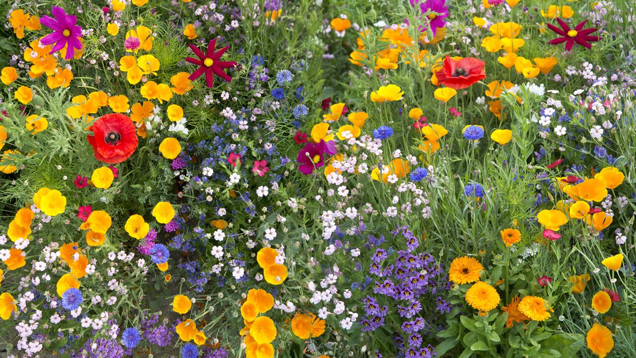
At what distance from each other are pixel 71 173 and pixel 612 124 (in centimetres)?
233

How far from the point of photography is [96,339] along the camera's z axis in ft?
6.89

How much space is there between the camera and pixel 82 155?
7.49 feet

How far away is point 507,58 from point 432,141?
683 millimetres

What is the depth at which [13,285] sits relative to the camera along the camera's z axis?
2469 mm

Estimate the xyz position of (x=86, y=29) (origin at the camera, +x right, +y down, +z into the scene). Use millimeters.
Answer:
(-1102, -714, 2658)

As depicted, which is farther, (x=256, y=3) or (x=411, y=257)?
(x=256, y=3)

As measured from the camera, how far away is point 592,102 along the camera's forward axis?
2469 mm

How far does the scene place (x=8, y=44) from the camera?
2.67 m

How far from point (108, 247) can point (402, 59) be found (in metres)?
1.71

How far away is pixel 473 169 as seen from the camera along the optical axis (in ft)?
8.16

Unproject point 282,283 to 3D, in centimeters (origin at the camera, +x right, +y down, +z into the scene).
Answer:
(-14, 41, 221)

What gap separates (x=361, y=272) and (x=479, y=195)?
0.53 m

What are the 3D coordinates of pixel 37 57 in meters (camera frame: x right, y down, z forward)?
(-1.26, -0.54, 2.51)

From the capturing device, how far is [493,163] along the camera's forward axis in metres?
2.01

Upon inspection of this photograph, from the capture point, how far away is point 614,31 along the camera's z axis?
3.06 meters

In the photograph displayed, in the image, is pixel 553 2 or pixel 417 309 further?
pixel 553 2

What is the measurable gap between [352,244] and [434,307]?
15.6 inches

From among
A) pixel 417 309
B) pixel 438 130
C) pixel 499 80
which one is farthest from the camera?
pixel 499 80

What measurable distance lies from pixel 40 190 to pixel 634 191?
2.31 m

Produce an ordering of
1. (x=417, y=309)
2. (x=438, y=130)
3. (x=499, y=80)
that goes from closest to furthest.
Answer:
(x=417, y=309) → (x=438, y=130) → (x=499, y=80)

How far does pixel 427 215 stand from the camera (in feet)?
6.78

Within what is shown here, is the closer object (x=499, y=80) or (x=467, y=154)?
(x=467, y=154)
